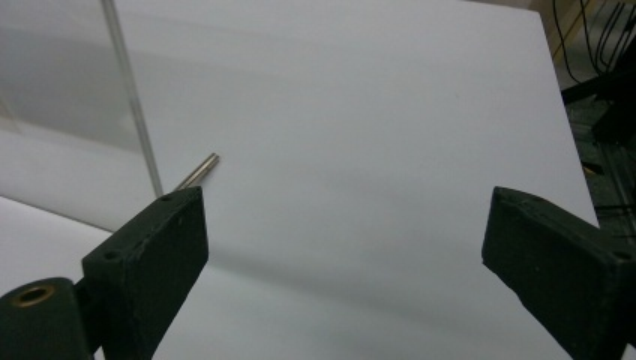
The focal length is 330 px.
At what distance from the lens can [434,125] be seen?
0.780 feet

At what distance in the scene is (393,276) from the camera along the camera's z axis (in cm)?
16.1

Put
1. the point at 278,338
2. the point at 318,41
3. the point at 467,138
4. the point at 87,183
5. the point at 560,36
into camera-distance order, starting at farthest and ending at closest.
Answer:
the point at 560,36 > the point at 318,41 > the point at 467,138 > the point at 87,183 > the point at 278,338

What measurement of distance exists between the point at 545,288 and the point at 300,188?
14.0 centimetres

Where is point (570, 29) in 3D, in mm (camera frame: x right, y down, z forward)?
(898, -537, 1142)

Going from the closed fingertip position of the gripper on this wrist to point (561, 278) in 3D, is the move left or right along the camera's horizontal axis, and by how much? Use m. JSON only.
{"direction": "right", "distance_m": 0.043}

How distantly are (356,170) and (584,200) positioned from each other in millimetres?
138

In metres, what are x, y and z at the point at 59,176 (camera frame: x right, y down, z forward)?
(-0.160, -0.003, 0.200)

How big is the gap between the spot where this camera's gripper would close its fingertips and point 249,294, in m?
0.07

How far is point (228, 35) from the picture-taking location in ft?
1.06

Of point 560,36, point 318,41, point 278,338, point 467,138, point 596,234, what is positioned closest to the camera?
point 596,234

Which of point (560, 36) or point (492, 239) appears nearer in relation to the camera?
point (492, 239)

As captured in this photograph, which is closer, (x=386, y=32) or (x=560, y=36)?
(x=386, y=32)

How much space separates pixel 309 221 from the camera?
0.596 feet

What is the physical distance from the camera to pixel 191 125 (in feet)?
0.77

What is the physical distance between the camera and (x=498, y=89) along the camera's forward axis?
0.27 m

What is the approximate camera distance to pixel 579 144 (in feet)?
3.62

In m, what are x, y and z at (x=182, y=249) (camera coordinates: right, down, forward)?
(-0.032, 0.017, 0.078)

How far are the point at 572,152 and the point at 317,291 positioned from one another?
0.20m

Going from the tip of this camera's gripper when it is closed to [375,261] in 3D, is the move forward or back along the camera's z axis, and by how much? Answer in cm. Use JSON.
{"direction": "forward", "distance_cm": 5.4}

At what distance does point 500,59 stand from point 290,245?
27.0 cm

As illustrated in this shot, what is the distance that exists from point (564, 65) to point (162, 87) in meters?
1.52

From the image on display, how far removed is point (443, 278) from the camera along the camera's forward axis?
16.1 centimetres

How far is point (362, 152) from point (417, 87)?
0.304ft

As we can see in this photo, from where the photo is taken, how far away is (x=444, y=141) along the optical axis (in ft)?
0.74

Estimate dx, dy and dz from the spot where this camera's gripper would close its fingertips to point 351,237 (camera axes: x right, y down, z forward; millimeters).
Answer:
(10, 22, 63)

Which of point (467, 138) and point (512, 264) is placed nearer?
point (512, 264)
